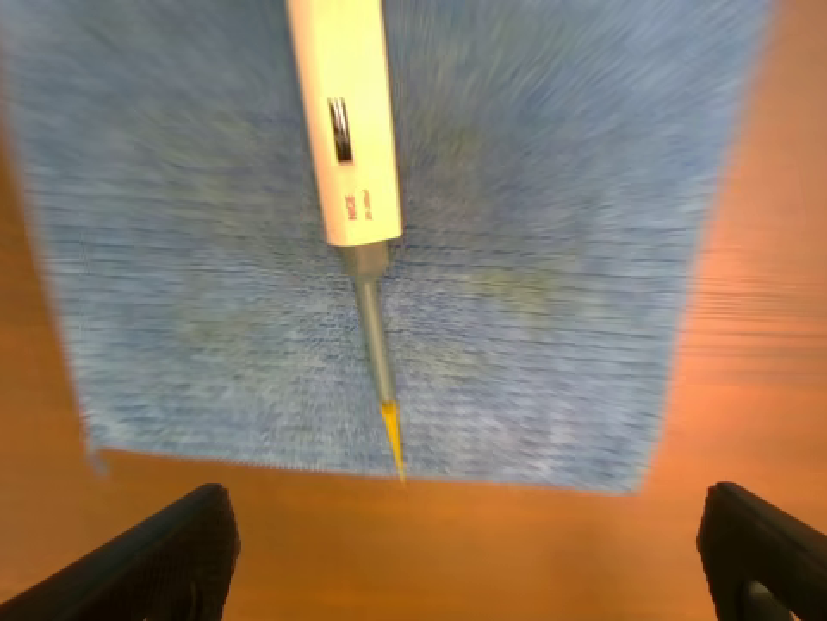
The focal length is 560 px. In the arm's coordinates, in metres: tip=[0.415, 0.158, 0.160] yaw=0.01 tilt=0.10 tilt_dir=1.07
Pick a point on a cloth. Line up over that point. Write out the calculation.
Cloth: at (565, 100)
Where the gripper would land: (460, 252)
Offset right in the image ~ 0.043 m
Offset up in the image ~ 0.065 m
Image right, in the arm's axes = (cos(yaw), sin(yaw)) = (cos(0.01), sin(0.01)) = (1.000, 0.010)
Image up, in the arm's axes = (-sin(yaw), cos(yaw)) = (-0.010, 1.000)
Move = offset right * image right + offset up * image up = 0.043 * (1.000, 0.010) + 0.065 * (-0.010, 1.000) = (0.042, 0.065) m
Target = tip + move = (0.415, 0.158) + (0.042, 0.065) = (0.457, 0.223) m
Distance to move = sqrt(0.042**2 + 0.065**2) = 0.077 m
Lined up already (within 0.02 m)? 0.077 >= 0.02, so no
